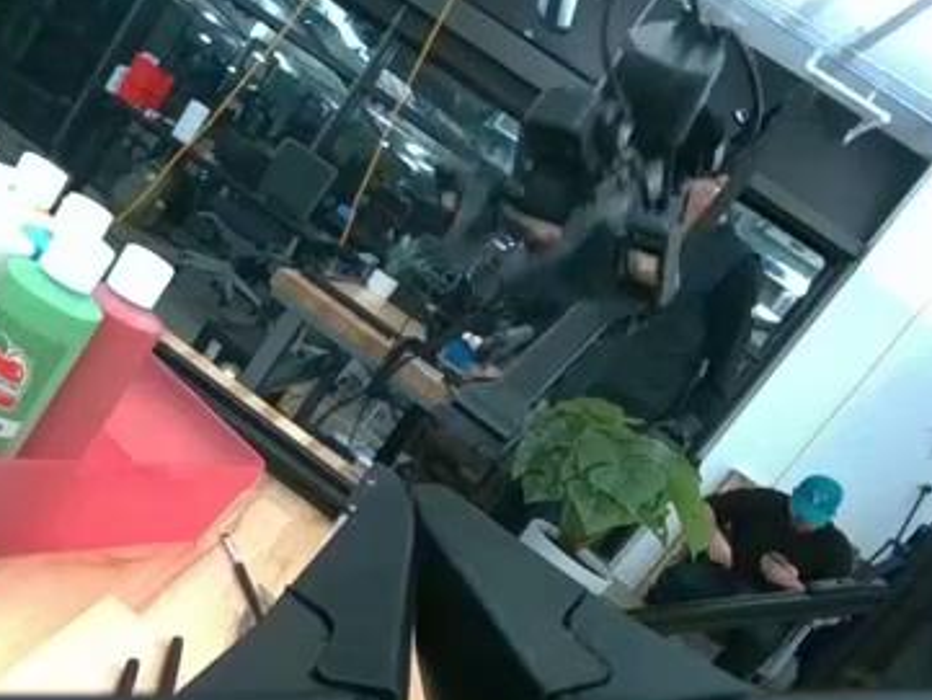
How far ahead along the tool axis is the bin located at (120, 476) from the TCP? Reply in plain English.
Ignoring sideways offset, the bin located at (120, 476) is ahead of the fingertips along the gripper's axis by 308 millimeters.
Exercise: find the lateral displacement from the fingertips to the bin located at (120, 476). Reply in plain English.
For the fingers to line up with the bin located at (120, 476), the hand should shift 132 millimeters left.
